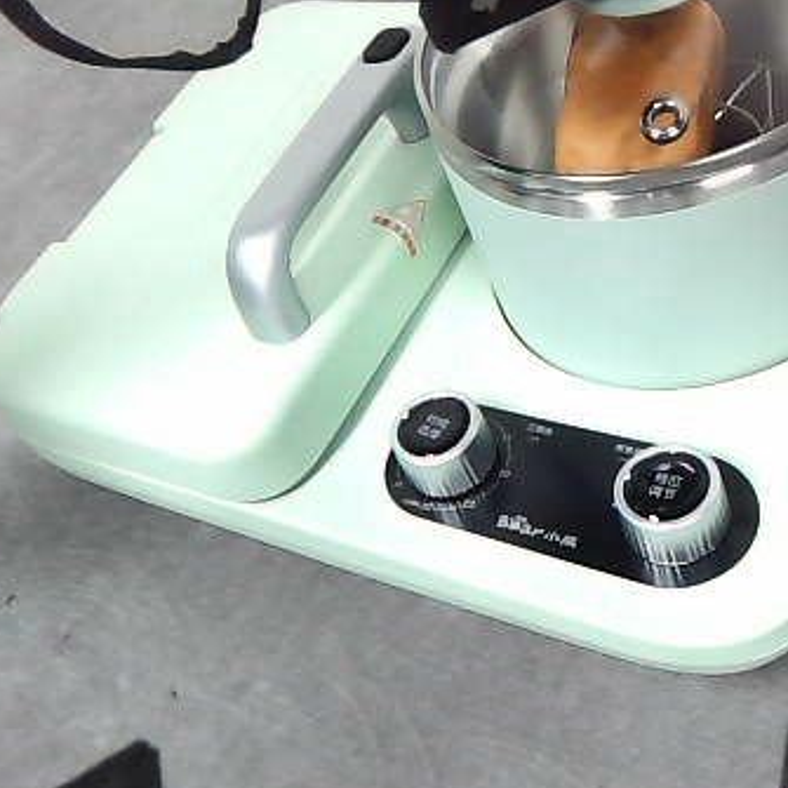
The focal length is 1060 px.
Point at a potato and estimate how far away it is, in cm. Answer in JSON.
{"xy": [638, 81], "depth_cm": 32.8}
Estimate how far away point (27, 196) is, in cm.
67.6
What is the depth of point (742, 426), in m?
0.35
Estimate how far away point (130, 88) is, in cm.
71.3
